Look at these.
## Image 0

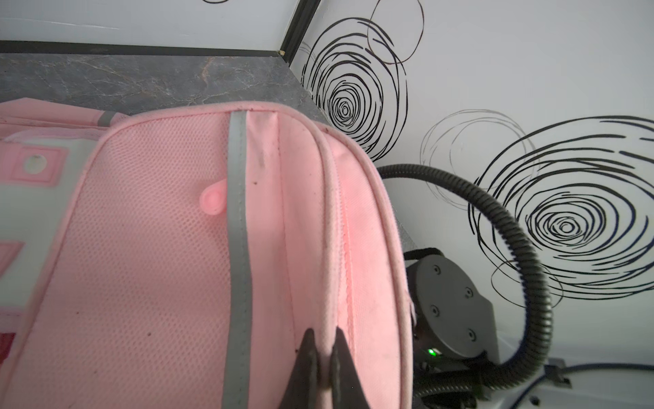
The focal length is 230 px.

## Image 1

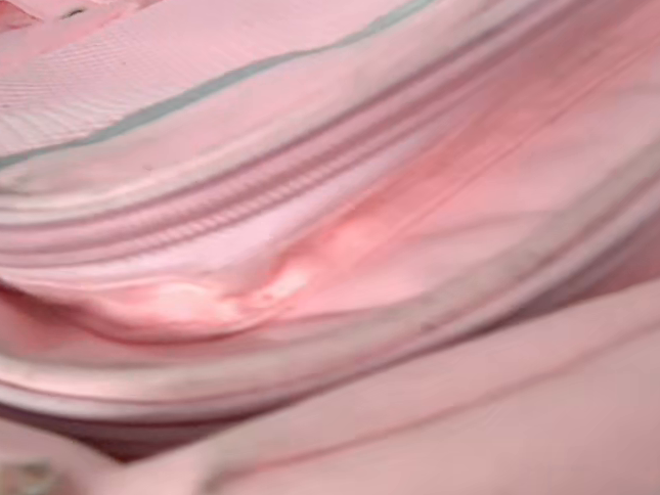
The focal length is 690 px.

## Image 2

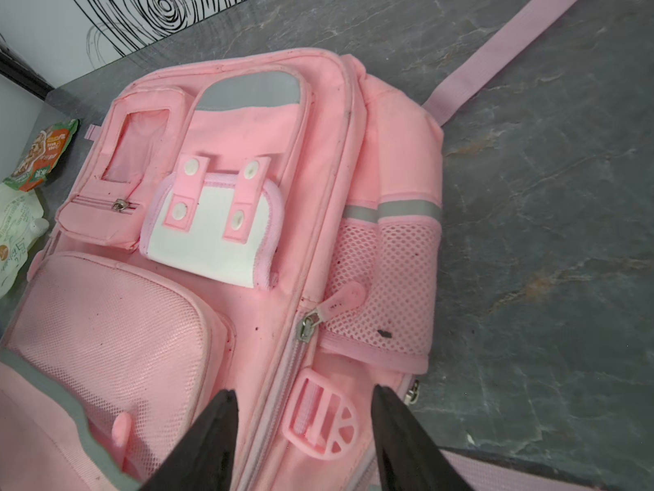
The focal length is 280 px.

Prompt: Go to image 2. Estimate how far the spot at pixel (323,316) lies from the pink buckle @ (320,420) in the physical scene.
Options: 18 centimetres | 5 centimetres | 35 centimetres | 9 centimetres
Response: 5 centimetres

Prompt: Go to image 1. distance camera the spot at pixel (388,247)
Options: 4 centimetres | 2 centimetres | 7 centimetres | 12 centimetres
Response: 12 centimetres

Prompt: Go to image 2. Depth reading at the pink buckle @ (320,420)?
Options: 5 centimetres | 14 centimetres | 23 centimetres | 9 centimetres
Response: 14 centimetres

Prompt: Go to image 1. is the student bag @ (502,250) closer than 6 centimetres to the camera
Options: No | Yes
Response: No

